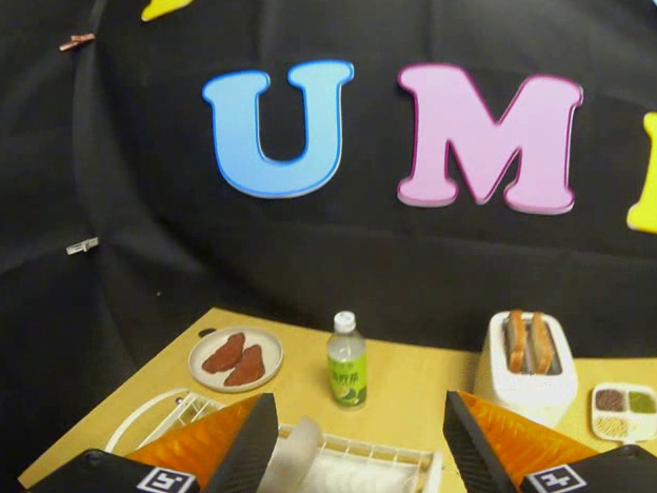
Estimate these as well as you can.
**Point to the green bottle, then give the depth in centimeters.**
345,363, 46.1 cm

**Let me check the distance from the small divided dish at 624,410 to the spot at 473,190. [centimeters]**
54.9

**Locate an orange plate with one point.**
not in view

